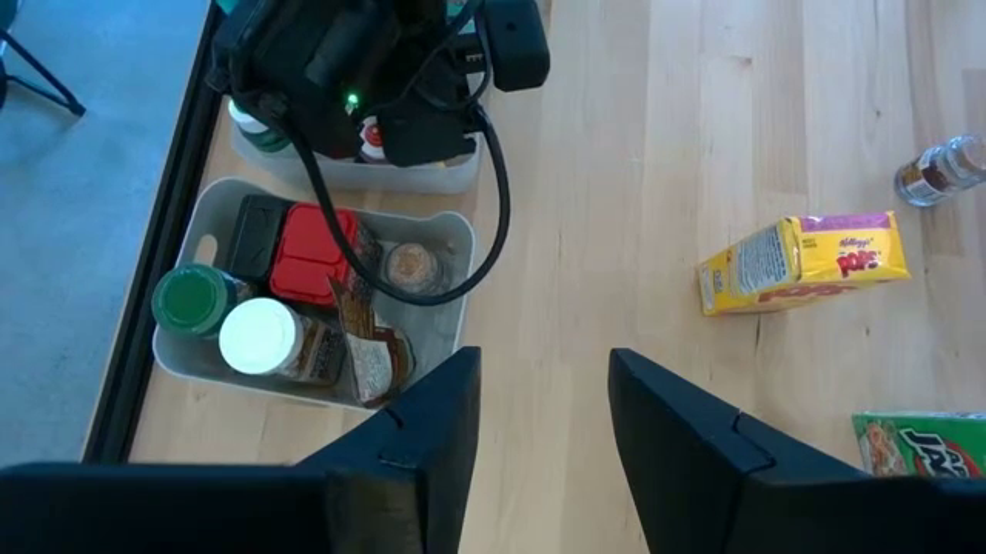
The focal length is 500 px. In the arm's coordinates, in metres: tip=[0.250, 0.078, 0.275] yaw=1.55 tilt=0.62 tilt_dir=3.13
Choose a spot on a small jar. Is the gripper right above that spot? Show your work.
Small jar: pixel (946, 171)
Going straight down, the gripper lands at: (516, 405)
Error right in the image ≈ 0.336 m
Error up in the image ≈ 0.173 m
Image right, in the arm's axes = (cos(yaw), sin(yaw)) = (cos(1.55), sin(1.55)) = (0.021, 1.000)
Image up, in the arm's axes = (-sin(yaw), cos(yaw)) = (-1.000, 0.021)
Move = error right · image right + error up · image up = 0.336 · (0.021, 1.000) + 0.173 · (-1.000, 0.021) = (-0.166, 0.340) m
New position = tip + move = (0.250, 0.078) + (-0.166, 0.340) = (0.084, 0.418) m
Length of the move = √((-0.166)² + 0.340²) = 0.378 m
Lined up (within 0.02 m)? 0.378 ≥ 0.02, so no
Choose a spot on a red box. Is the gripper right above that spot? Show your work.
Red box: pixel (310, 260)
Going straight down, the gripper lands at: (516, 405)
Error right in the image ≈ -0.136 m
Error up in the image ≈ 0.090 m
Image right, in the arm's axes = (cos(yaw), sin(yaw)) = (cos(1.55), sin(1.55)) = (0.021, 1.000)
Image up, in the arm's axes = (-sin(yaw), cos(yaw)) = (-1.000, 0.021)
Move = error right · image right + error up · image up = -0.136 · (0.021, 1.000) + 0.090 · (-1.000, 0.021) = (-0.093, -0.134) m
New position = tip + move = (0.250, 0.078) + (-0.093, -0.134) = (0.157, -0.056) m
Length of the move = √((-0.093)² + (-0.134)²) = 0.163 m
Lined up (within 0.02 m)? 0.163 ≥ 0.02, so no
